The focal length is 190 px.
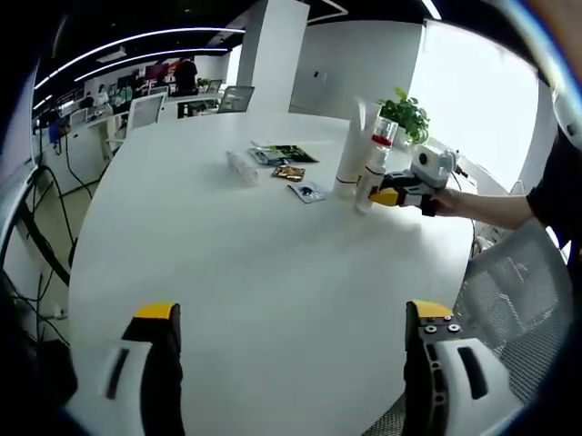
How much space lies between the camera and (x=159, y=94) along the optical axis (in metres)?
1.056

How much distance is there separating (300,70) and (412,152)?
337.9cm

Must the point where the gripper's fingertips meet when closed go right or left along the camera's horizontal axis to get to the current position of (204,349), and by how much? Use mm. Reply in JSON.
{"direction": "left", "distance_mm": 77}

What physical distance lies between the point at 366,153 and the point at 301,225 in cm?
17.1

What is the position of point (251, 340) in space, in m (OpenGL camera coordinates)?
(-0.039, -0.109, -0.143)

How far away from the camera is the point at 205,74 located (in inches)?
176.78

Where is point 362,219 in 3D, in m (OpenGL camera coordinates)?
(0.116, -0.002, -0.314)

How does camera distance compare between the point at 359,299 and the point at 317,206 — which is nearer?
the point at 359,299

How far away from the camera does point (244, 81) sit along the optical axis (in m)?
2.336

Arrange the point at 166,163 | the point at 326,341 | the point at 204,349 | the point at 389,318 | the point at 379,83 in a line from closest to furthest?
the point at 204,349 → the point at 326,341 → the point at 389,318 → the point at 166,163 → the point at 379,83

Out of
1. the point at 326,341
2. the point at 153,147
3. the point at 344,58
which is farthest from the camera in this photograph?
the point at 344,58

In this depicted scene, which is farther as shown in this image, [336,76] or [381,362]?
[336,76]

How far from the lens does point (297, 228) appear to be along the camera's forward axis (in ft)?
0.887

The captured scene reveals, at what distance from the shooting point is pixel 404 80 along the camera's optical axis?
176.1 centimetres

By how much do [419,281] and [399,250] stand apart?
0.062 m

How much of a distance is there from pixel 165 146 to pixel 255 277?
509 millimetres

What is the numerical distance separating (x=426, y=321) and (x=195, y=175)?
40.3cm

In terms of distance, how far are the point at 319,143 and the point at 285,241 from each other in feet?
1.610

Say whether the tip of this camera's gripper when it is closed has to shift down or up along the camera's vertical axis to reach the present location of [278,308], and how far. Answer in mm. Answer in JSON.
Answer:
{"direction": "down", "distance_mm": 39}

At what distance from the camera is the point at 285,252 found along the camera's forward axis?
23.2 cm

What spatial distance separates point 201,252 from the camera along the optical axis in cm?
20.8

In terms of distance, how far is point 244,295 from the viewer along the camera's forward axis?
17.8 centimetres

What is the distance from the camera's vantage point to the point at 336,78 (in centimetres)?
255.1

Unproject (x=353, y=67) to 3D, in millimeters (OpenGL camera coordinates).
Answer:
(930, 2382, -2239)

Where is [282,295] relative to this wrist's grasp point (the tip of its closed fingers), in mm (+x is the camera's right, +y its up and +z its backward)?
(-10, -29, -61)

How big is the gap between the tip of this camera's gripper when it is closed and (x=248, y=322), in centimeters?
7.0

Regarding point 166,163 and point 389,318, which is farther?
point 166,163
